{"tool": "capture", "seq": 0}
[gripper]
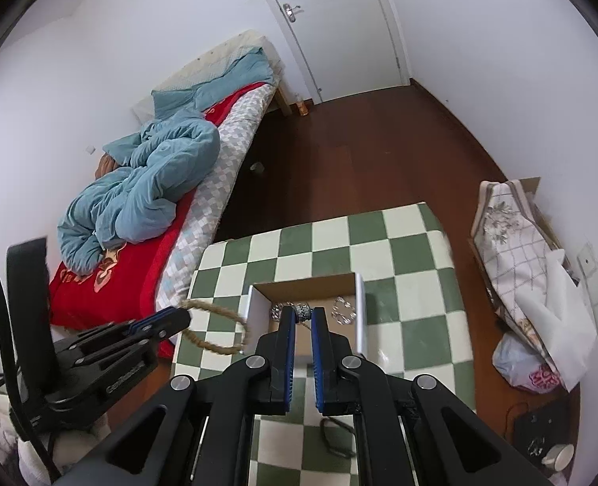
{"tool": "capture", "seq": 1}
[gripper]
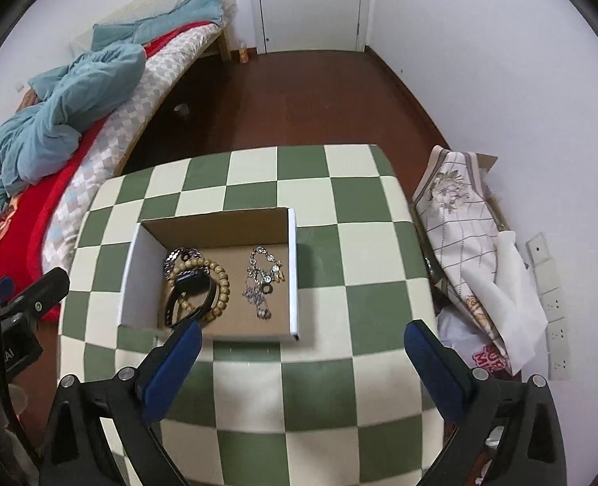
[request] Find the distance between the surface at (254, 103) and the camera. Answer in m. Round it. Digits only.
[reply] 1.21
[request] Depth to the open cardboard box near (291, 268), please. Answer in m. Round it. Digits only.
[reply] 0.21
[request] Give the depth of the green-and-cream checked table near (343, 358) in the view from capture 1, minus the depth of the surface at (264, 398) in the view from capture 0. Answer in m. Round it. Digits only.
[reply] 0.17
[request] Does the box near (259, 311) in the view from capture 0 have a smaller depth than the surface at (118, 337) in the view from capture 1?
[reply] no
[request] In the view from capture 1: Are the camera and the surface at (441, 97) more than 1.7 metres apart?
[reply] no
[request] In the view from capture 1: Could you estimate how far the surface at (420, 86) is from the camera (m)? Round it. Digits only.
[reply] 1.03
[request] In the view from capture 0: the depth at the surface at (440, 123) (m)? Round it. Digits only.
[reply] 1.29
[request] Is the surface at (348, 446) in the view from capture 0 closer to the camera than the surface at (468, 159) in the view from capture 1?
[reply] yes
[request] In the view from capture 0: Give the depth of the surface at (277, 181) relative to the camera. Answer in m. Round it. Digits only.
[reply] 1.48
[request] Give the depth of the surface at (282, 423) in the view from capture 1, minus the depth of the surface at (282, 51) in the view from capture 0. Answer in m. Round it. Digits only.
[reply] -1.41
